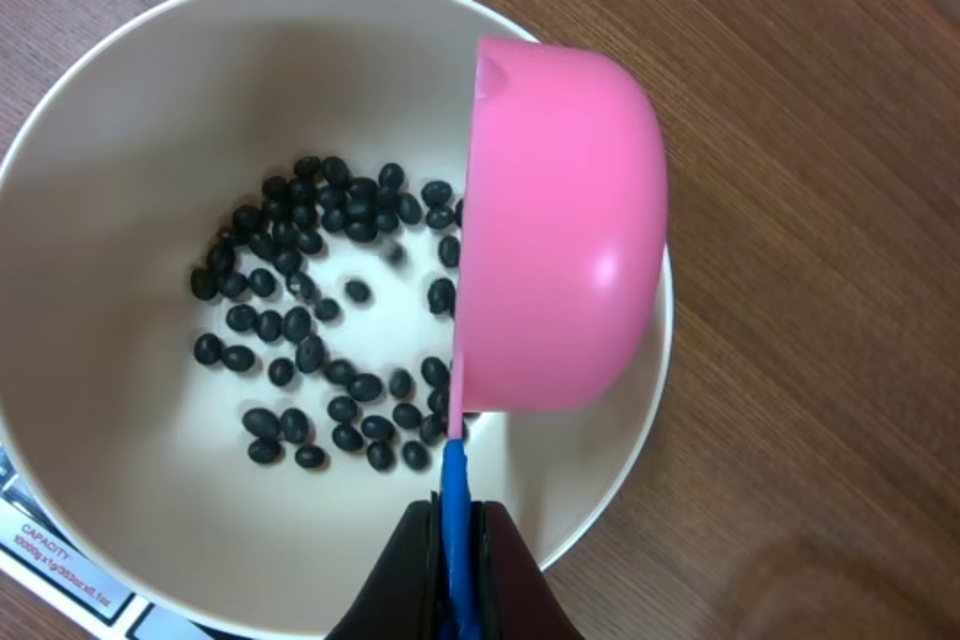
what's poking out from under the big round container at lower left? a weighing scale
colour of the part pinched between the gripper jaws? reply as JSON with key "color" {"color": "blue"}
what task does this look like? scooping black beans from a bowl
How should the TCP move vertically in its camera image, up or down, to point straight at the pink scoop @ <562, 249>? up
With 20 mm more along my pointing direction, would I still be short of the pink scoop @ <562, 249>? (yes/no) no
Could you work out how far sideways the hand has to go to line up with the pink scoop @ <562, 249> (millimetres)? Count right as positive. +15
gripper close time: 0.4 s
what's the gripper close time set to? 0.4 s
